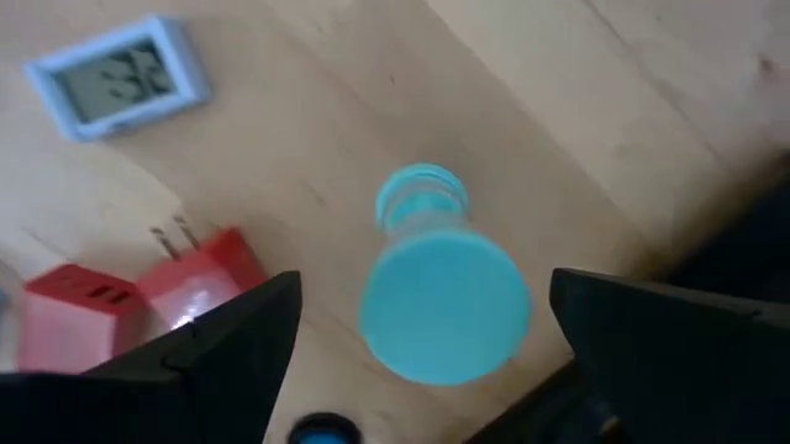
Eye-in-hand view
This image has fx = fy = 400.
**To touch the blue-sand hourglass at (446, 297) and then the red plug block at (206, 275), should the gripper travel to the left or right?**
left

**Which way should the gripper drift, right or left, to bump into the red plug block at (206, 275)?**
left

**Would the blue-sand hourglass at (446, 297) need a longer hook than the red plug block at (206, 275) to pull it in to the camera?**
no

